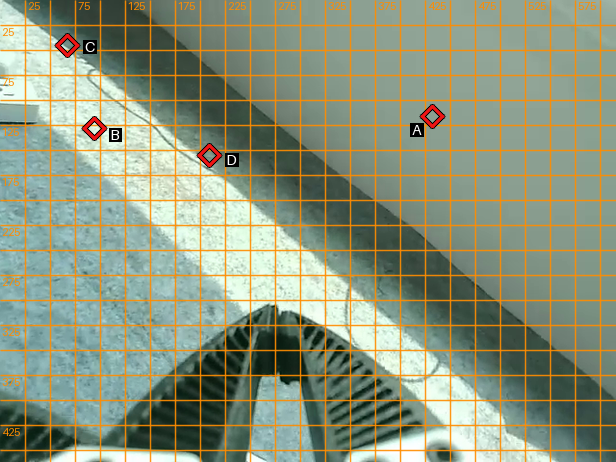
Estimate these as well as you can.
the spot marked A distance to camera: 37.0 cm
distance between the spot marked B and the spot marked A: 25.8 cm
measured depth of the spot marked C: 29.2 cm
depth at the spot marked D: 29.8 cm
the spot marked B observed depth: 26.7 cm
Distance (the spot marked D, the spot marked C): 11.8 cm
